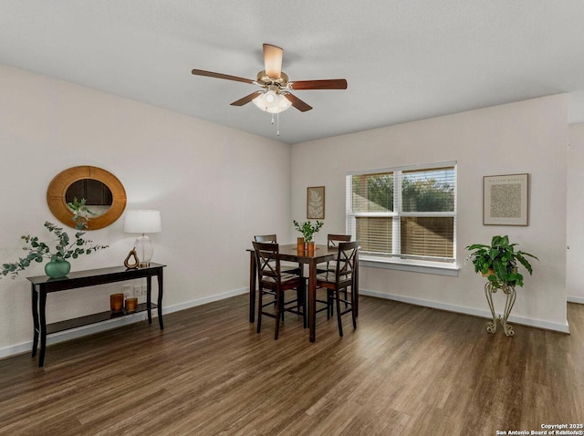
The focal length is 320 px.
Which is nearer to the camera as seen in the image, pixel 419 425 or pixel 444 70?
pixel 419 425

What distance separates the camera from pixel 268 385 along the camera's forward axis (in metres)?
2.42

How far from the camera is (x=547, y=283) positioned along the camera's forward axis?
11.8 ft

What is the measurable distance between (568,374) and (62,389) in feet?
13.0

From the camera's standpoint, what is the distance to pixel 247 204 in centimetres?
523

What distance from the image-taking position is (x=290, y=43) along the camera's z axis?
2.47 metres

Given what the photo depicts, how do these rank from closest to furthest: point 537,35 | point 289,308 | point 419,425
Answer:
point 419,425, point 537,35, point 289,308

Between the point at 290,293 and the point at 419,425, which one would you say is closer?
the point at 419,425

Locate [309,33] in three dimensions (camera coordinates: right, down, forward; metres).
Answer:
(0.13, -1.37, 2.34)

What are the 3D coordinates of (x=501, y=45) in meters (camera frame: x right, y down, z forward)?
(1.65, -1.36, 2.49)

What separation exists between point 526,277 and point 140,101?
505cm

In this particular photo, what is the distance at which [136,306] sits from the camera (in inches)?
138

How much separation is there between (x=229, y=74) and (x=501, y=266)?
3.38 metres

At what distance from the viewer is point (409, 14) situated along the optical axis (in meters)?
2.12

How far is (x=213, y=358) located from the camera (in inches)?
113

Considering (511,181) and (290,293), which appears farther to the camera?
(290,293)

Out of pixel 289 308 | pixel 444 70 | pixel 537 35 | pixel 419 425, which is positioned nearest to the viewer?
pixel 419 425

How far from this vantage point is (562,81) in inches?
124

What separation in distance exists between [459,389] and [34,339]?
3646 mm

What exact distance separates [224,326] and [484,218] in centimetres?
345

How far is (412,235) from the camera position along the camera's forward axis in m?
4.70

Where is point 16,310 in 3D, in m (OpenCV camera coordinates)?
(-2.58, 0.87, 2.97)

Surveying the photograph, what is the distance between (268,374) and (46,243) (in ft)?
8.31
